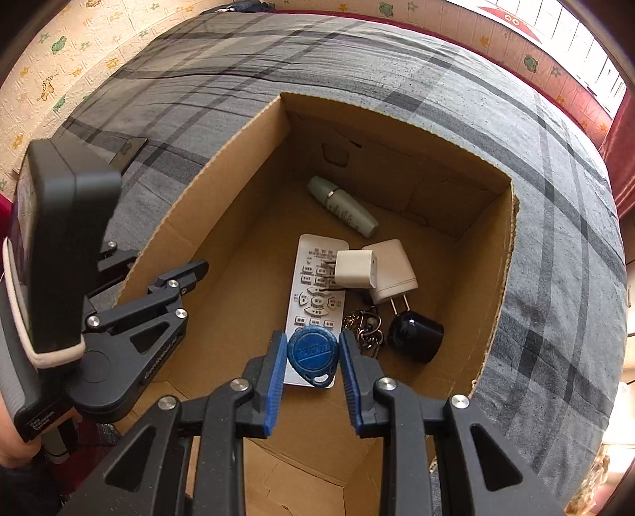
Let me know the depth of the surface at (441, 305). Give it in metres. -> About 0.212 m
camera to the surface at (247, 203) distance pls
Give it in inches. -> About 8.8 in
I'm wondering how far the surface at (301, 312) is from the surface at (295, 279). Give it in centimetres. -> About 3.0 cm
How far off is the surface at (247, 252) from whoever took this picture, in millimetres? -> About 250 mm
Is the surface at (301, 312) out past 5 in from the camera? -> Yep
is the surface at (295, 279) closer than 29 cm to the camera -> Yep
